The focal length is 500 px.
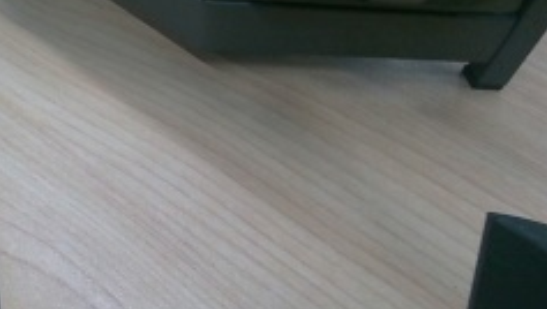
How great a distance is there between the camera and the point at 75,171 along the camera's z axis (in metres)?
0.094

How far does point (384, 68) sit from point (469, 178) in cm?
3.9

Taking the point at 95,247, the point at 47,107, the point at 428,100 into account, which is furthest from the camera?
the point at 428,100

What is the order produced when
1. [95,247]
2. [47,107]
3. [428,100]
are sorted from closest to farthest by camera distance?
1. [95,247]
2. [47,107]
3. [428,100]

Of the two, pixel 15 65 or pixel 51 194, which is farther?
pixel 15 65

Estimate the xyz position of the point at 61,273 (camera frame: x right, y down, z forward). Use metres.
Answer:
(-0.036, 0.020, 0.079)

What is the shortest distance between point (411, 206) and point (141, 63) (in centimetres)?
7.1

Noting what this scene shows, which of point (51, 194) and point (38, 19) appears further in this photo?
point (38, 19)

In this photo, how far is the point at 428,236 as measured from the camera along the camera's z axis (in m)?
0.103

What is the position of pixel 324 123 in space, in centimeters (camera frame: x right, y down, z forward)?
(1.1, -0.7, 12.1)

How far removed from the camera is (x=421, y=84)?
0.140m

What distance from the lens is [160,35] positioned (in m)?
0.133

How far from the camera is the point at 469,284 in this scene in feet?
0.319

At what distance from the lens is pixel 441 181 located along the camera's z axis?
116 mm

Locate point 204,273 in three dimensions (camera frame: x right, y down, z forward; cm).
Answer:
(-1.2, 2.1, 8.6)

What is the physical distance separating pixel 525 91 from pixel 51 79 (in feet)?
0.400

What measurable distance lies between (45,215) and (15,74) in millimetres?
42

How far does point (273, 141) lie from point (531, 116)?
70 millimetres

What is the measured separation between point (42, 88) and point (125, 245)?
47 mm

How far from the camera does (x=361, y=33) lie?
0.123 metres

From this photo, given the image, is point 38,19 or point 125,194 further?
point 38,19

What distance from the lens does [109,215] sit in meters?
0.089

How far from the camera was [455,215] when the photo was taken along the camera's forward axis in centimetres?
10.9
